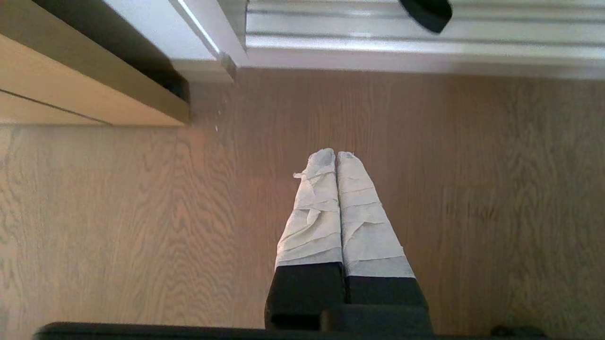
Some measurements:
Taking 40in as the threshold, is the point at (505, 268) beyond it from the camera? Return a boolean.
False
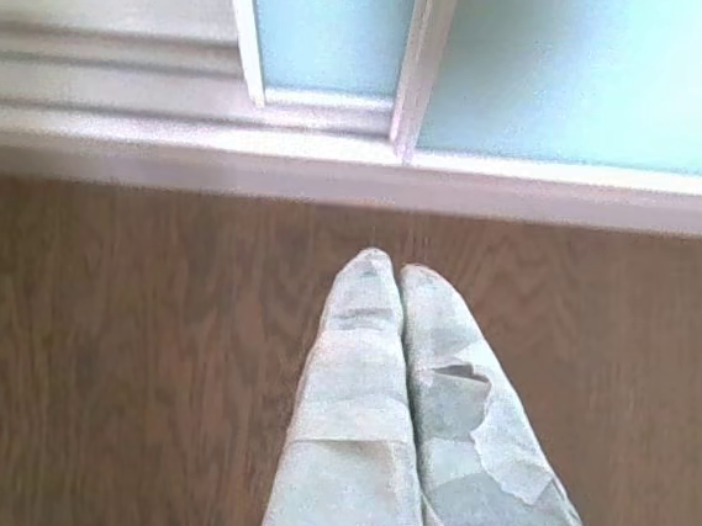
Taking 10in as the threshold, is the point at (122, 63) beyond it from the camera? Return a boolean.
True
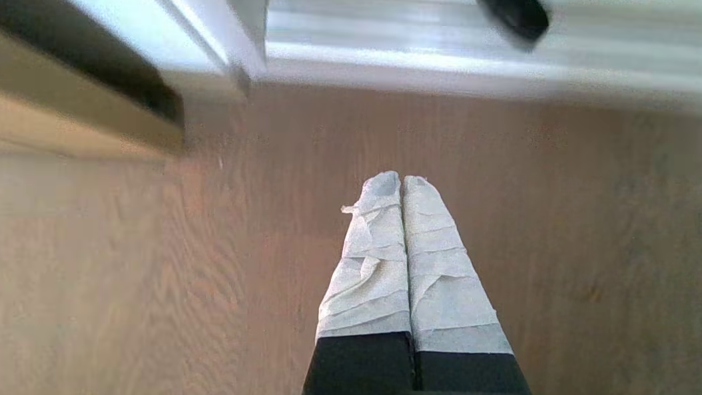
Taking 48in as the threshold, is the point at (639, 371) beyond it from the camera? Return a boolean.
False
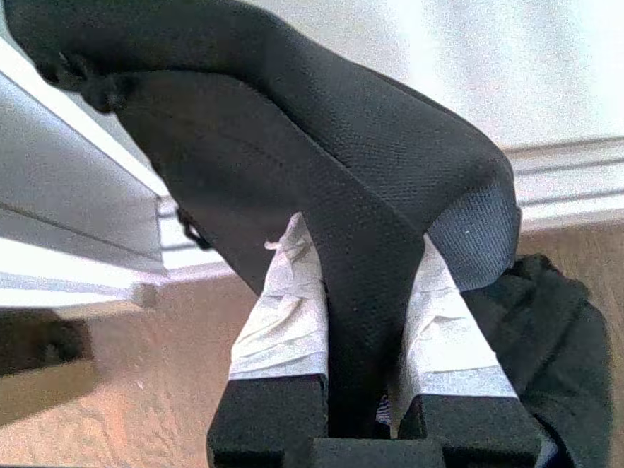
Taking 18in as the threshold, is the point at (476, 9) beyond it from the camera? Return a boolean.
True
